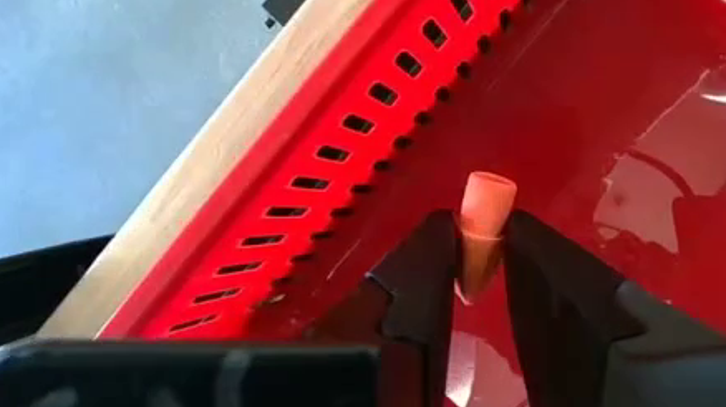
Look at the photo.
Question: From the red slotted plastic bin seen at (700, 90), is the gripper toward the right or left edge of the image?
Answer: Left.

Question: As seen in the frame, should the red slotted plastic bin seen at (700, 90) be carried up or down to reach the small pink-orange eraser seen at (483, 222)?
Answer: Down.

Question: When the red slotted plastic bin seen at (700, 90) is moved to the small pink-orange eraser seen at (483, 222), does it go right or left in the photo?
Answer: Left.

